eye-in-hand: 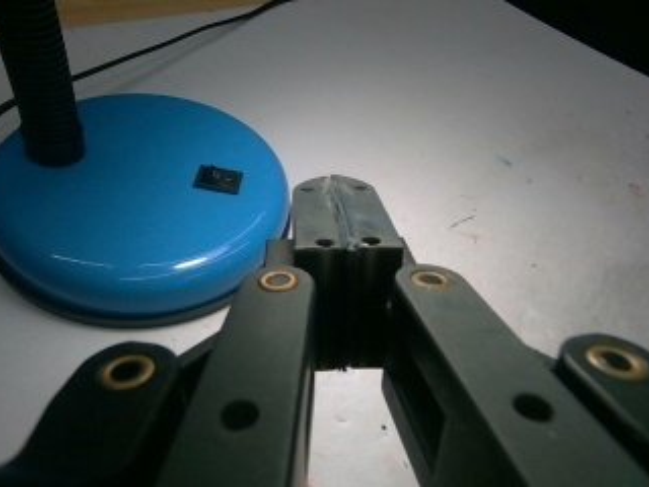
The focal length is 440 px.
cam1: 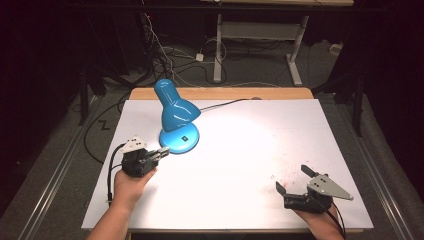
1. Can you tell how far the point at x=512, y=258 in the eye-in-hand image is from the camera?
258 mm
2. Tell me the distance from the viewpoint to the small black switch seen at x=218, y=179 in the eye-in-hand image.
208 mm
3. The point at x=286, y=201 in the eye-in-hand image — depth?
223 mm
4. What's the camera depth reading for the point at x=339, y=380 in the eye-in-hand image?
185 mm
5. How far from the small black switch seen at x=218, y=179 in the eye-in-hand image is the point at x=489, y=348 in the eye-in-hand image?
170 mm
